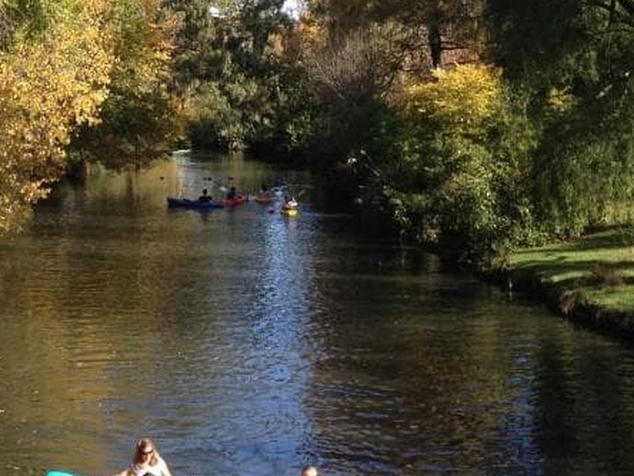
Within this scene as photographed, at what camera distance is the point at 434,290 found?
30.3m

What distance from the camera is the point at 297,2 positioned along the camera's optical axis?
7854cm

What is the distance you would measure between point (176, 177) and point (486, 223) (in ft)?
120

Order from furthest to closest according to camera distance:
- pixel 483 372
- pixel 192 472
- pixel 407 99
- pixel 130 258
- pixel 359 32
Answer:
pixel 359 32 → pixel 407 99 → pixel 130 258 → pixel 483 372 → pixel 192 472

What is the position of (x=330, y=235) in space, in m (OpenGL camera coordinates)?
(0.45, 0.13, -41.67)

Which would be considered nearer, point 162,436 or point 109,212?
point 162,436

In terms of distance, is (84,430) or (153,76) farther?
(153,76)

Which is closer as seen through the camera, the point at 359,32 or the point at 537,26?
the point at 537,26

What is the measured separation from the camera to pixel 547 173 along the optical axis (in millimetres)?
25018

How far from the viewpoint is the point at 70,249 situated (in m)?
35.7

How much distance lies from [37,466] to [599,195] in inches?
590

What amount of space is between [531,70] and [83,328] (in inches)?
423

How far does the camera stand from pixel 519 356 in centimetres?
2263

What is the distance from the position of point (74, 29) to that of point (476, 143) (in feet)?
43.2

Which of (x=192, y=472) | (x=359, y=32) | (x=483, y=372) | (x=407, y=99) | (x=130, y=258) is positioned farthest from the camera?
(x=359, y=32)

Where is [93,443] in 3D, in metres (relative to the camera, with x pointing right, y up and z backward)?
(-3.07, -2.81, -16.10)

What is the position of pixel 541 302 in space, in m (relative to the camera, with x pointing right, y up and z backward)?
(5.24, -1.47, -28.36)

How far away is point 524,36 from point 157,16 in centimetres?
5120

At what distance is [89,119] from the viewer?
3430 cm

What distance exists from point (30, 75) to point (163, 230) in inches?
460

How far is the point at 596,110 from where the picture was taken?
23766 millimetres

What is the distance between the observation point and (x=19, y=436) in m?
16.2

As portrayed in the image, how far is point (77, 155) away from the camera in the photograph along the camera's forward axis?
52.1m
